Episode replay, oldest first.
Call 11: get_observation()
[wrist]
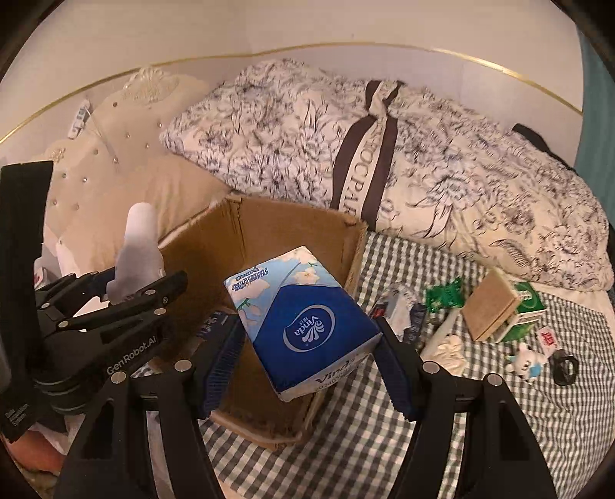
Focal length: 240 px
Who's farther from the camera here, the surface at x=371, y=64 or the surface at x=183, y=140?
surface at x=371, y=64

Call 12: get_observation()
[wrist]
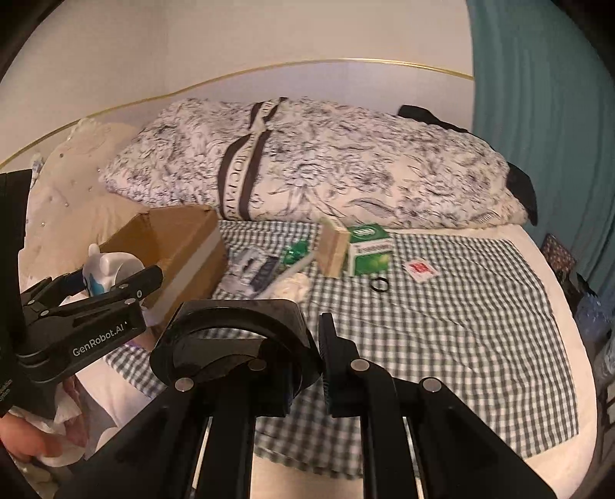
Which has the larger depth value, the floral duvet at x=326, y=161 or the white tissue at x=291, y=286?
floral duvet

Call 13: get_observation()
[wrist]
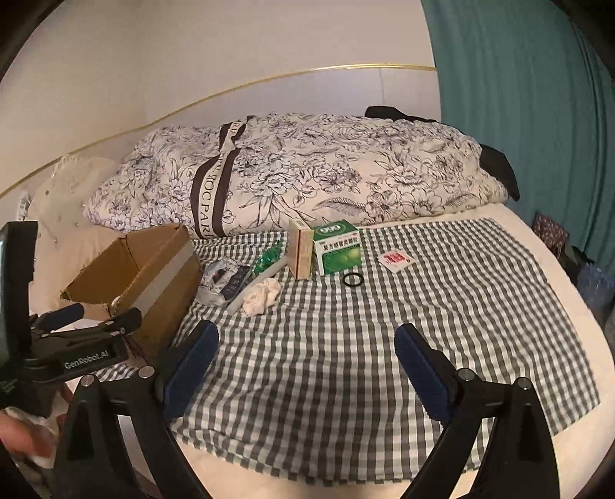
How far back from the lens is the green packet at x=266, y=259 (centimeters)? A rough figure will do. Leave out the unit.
50

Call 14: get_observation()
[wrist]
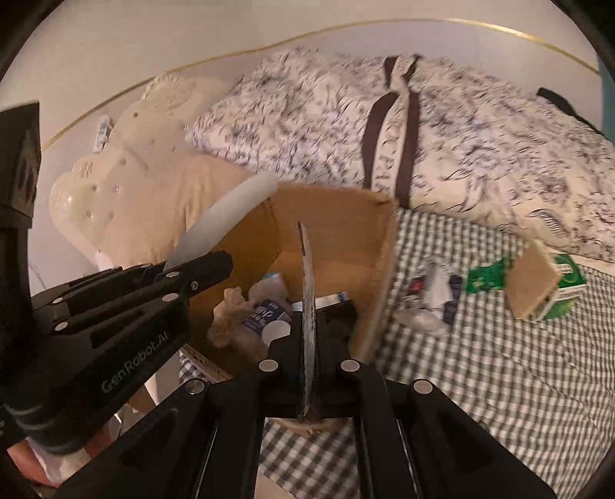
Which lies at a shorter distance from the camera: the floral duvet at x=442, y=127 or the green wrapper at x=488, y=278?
green wrapper

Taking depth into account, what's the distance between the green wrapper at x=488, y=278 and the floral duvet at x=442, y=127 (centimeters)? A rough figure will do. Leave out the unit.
35

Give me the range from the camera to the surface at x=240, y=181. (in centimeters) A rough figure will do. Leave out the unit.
63

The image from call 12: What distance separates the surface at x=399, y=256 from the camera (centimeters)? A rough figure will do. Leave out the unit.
51

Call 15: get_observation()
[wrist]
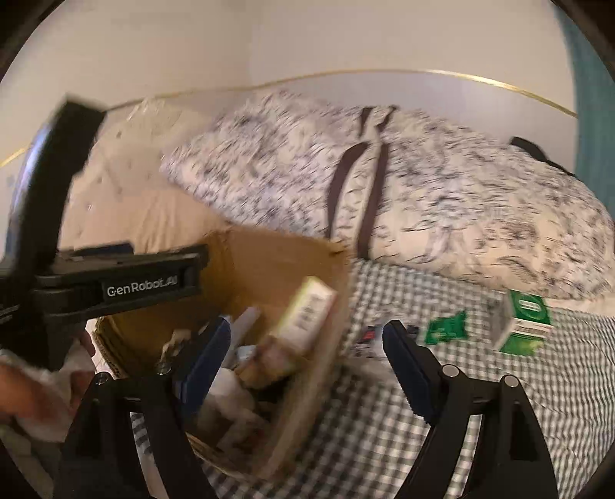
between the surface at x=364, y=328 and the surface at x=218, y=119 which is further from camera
surface at x=218, y=119

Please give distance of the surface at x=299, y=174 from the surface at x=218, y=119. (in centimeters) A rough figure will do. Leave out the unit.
94

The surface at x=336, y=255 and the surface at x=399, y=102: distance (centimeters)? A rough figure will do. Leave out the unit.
110

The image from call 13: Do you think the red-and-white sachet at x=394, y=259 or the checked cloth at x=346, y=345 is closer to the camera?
checked cloth

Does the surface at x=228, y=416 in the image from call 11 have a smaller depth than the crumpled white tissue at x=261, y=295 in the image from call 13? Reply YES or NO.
YES

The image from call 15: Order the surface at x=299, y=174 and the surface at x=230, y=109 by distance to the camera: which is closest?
surface at x=299, y=174

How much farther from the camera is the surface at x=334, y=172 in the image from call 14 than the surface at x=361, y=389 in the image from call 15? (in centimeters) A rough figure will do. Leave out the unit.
26

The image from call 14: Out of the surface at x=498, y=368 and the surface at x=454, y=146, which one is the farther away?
surface at x=454, y=146

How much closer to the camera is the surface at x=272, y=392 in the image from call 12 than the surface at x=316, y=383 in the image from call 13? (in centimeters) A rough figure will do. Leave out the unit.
21

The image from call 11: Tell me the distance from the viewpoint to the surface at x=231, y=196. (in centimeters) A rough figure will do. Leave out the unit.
35

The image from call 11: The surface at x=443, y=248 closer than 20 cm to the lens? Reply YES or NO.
NO

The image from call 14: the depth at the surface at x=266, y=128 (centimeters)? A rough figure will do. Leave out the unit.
61

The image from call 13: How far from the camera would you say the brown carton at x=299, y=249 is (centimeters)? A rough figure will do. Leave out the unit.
44

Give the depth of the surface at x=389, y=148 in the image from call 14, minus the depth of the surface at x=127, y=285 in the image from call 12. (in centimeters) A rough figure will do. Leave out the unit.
32

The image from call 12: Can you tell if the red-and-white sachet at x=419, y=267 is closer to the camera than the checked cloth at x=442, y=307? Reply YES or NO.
NO

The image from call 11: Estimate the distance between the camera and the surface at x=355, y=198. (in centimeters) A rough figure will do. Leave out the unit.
49

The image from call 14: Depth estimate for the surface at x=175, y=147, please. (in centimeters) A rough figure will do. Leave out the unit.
94

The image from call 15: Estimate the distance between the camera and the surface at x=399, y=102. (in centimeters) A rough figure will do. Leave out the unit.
95

